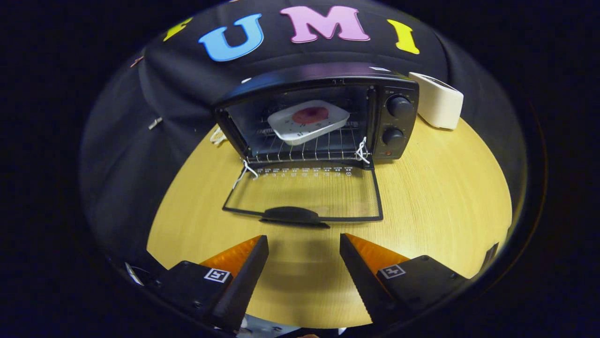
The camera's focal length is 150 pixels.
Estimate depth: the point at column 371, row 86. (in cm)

15.4 cm

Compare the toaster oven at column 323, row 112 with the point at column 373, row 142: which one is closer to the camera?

the point at column 373, row 142

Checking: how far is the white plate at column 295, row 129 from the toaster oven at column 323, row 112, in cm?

7.8 cm

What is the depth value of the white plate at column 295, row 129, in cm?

28.4 cm

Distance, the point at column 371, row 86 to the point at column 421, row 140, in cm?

25.6 cm

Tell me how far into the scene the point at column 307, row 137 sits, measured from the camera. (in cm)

27.0 cm

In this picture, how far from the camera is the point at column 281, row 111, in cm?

34.3 cm

